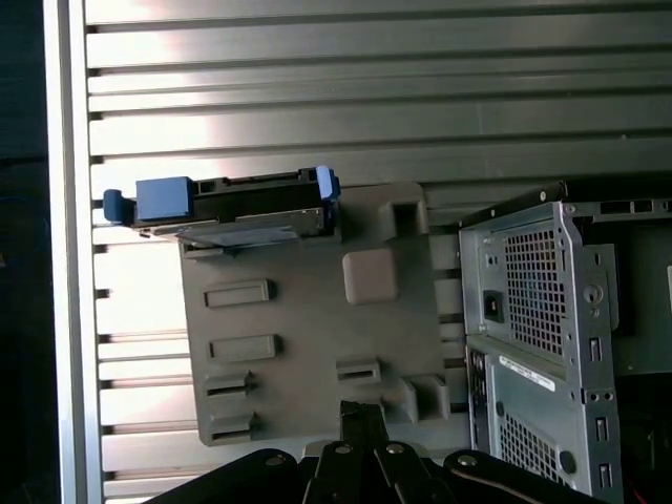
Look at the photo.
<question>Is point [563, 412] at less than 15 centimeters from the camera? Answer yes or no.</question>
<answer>no</answer>
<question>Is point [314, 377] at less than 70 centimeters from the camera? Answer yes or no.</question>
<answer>yes</answer>
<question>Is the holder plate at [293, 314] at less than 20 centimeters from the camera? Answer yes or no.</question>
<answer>no</answer>
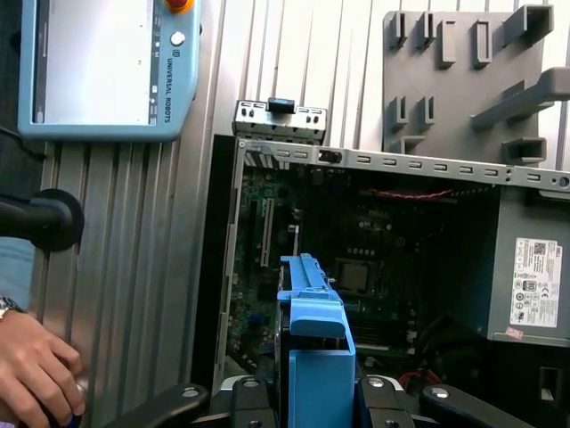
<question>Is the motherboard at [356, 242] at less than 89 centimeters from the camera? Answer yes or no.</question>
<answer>yes</answer>
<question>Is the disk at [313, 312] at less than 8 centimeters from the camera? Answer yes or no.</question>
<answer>no</answer>
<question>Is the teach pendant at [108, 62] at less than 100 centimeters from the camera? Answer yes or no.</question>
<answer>yes</answer>
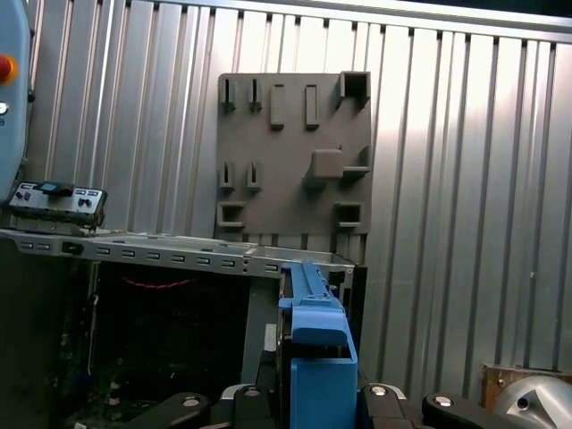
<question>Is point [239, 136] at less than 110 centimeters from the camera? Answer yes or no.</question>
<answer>yes</answer>
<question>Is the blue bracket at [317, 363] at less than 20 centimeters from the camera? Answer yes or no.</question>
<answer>yes</answer>
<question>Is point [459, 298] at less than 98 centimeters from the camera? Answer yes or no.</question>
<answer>yes</answer>
